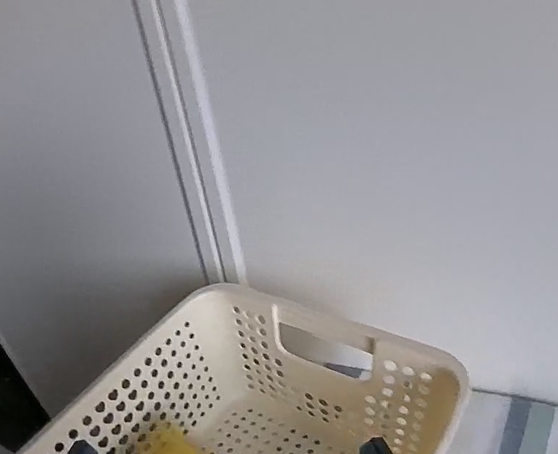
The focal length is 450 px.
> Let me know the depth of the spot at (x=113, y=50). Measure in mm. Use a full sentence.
The spot at (x=113, y=50) appears at a camera distance of 277 mm.
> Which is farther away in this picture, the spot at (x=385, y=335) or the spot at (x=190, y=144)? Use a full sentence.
Between the spot at (x=385, y=335) and the spot at (x=190, y=144), the one lying at greater depth is the spot at (x=190, y=144).
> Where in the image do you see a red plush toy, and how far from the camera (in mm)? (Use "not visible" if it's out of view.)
not visible
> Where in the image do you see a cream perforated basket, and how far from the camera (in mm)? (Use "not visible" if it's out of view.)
(x=406, y=432), 253 mm
